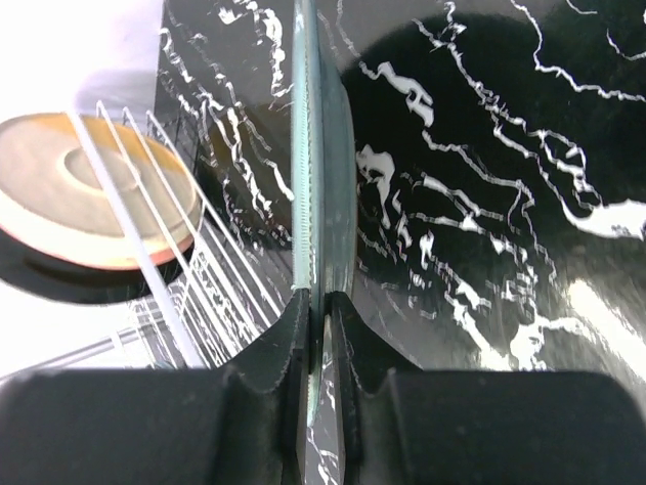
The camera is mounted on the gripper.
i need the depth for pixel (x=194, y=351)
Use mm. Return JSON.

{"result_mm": 310}

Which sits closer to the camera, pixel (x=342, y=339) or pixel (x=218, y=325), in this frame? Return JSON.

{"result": "pixel (x=342, y=339)"}

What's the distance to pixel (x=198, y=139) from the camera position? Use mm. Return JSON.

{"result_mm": 470}

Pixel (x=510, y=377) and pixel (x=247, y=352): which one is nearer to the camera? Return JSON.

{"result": "pixel (x=510, y=377)"}

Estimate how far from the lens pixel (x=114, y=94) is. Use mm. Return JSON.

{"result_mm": 509}

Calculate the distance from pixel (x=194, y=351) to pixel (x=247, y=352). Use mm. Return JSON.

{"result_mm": 246}

